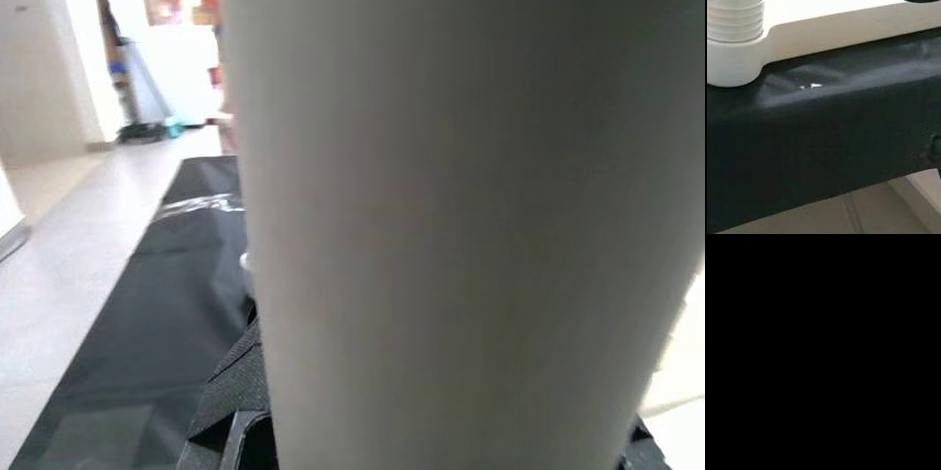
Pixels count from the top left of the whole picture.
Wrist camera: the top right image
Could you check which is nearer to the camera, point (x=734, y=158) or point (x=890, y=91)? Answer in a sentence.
Point (x=734, y=158) is nearer the lens.

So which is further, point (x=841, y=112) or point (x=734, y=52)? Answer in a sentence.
My answer is point (x=841, y=112).

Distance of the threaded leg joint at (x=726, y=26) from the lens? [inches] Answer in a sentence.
I'd estimate 10.6 inches.

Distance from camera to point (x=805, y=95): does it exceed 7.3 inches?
yes

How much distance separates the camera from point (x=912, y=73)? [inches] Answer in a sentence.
I'd say 14.9 inches.

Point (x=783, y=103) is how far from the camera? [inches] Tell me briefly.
12.2 inches from the camera.

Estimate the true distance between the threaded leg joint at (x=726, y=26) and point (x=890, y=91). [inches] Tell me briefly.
Roughly 6.2 inches in a straight line.

